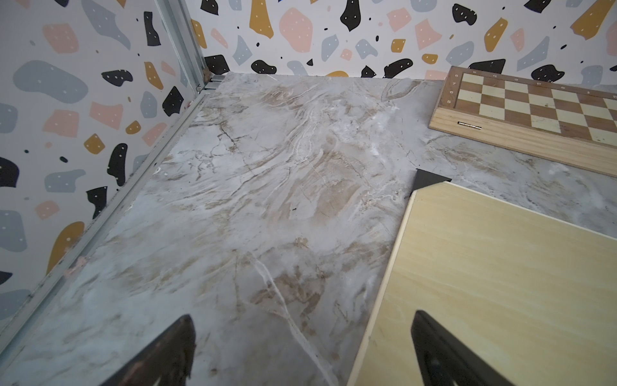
> how far sideways is the large pale board located at <500, 283> from the tool tip
Right: 150 mm.
> After going 100 mm forward, am I still short of the large pale board located at <500, 283>? Write 1 for yes and 0 for no.
0
